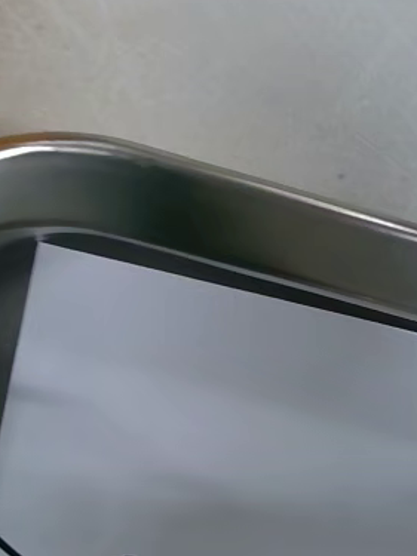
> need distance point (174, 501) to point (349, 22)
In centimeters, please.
10.1 centimeters
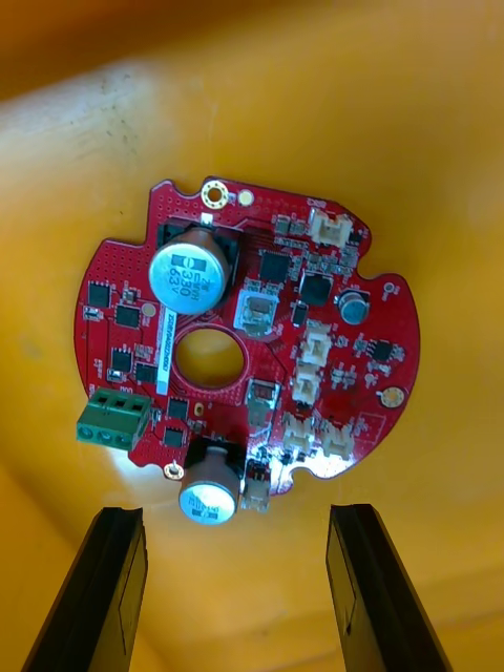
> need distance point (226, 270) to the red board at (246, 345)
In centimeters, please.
2.7 centimeters
